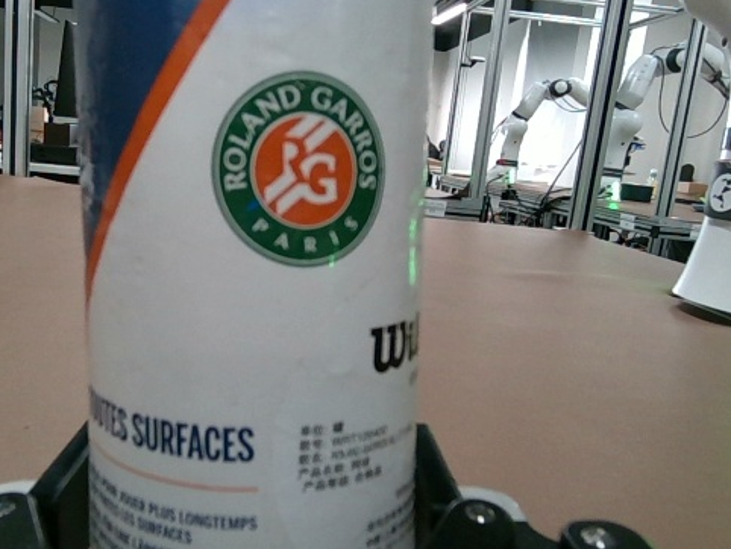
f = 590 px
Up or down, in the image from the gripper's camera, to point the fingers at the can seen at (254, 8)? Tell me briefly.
Up from the camera's view.
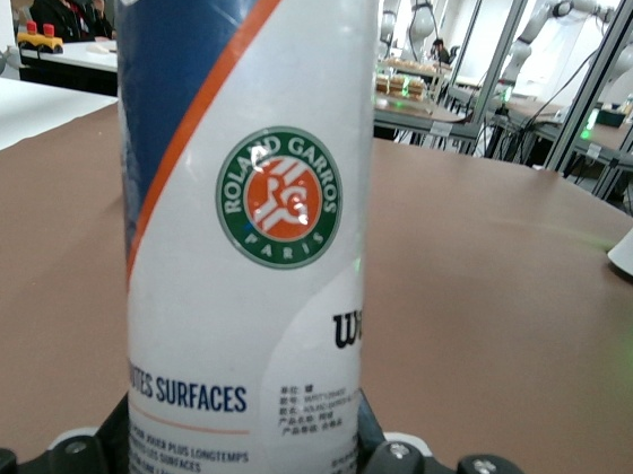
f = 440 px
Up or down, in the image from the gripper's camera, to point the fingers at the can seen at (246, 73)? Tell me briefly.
Up from the camera's view.
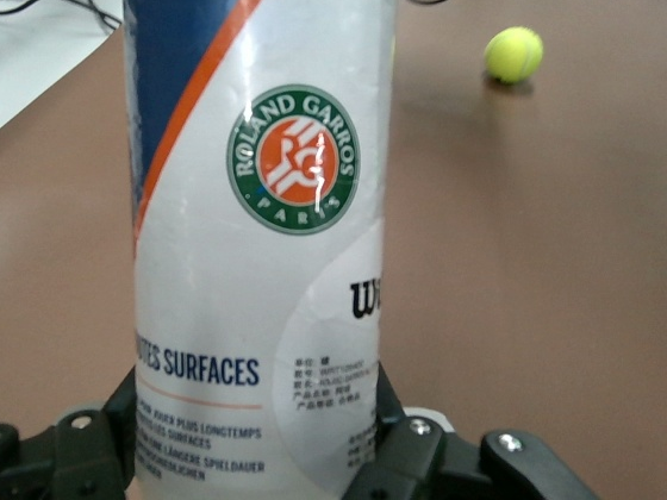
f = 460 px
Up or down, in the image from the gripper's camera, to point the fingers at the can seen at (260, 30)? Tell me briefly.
Up from the camera's view.
